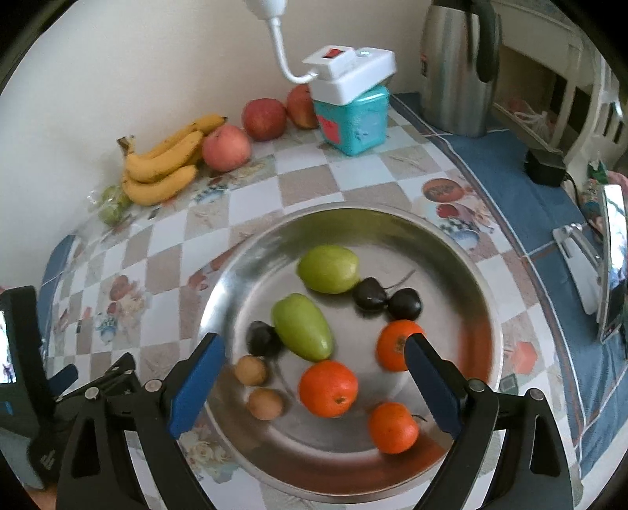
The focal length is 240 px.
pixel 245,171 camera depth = 30.9 cm
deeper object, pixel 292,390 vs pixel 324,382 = pixel 292,390
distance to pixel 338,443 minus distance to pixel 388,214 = -4.8 cm
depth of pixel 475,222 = 20.4 cm
